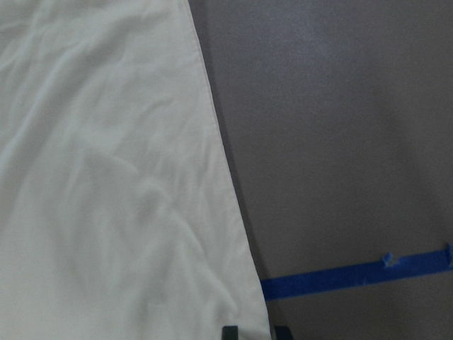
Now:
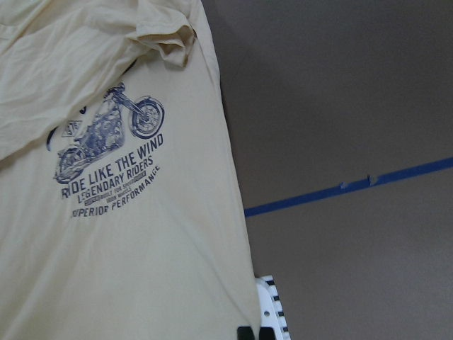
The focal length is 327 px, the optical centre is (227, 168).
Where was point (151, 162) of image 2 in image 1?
out of view
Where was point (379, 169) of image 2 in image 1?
out of view
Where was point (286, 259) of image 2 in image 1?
out of view
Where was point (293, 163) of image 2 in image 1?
[282, 198]
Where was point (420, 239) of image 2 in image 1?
out of view
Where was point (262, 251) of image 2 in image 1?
out of view
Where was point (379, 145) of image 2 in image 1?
out of view
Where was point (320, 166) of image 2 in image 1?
[339, 212]
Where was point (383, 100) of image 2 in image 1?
out of view
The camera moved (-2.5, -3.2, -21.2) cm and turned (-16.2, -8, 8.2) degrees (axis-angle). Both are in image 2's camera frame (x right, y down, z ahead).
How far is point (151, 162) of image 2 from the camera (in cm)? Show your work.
In image 1: out of view, so can't triangulate
Depth by eye: about 40.7 cm
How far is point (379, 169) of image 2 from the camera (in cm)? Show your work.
In image 1: out of view, so can't triangulate
Depth by eye: about 35.5 cm
